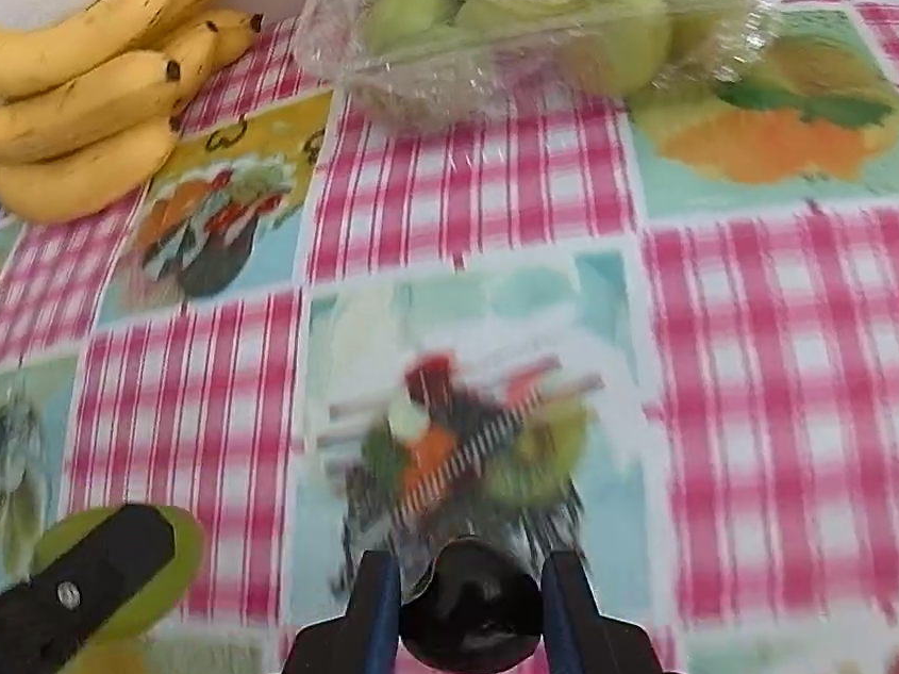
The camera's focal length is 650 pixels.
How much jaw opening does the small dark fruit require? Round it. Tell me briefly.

Roughly 3cm.

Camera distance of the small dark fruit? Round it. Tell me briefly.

The depth is 12cm.

